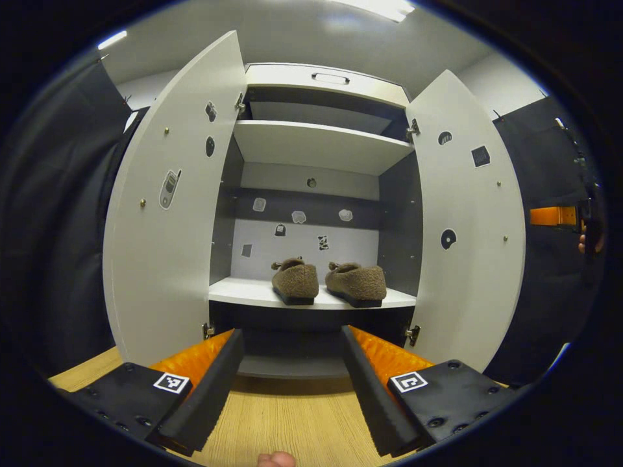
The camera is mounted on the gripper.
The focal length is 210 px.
Say how far the surface at column 456, row 251 is from the surface at column 456, row 241. A rough figure will do.
I get 2 centimetres.
Say how far the surface at column 178, row 161 is from the surface at column 277, row 339. A rough figure will do.
I get 55 centimetres.
Say how far the surface at column 204, row 224 is from the surface at column 348, row 297. A rough figure will do.
I get 32 centimetres.
I'd like the distance from the camera to the surface at column 348, row 297. A rough figure will do.
39 centimetres, roughly.
Depth to the surface at column 222, row 244, please. A rough figure will do.
About 52 centimetres.
Which object has the greater depth, the surface at column 456, row 251 or the surface at column 178, row 161?
The surface at column 456, row 251 lies farther out.
Need the farther of the surface at column 277, row 339 and the surface at column 204, row 224 from the camera.
The surface at column 277, row 339 is farther.
How far into the scene is the surface at column 456, row 241, counting from the camera? A rough figure will do.
Estimated at 33 centimetres.
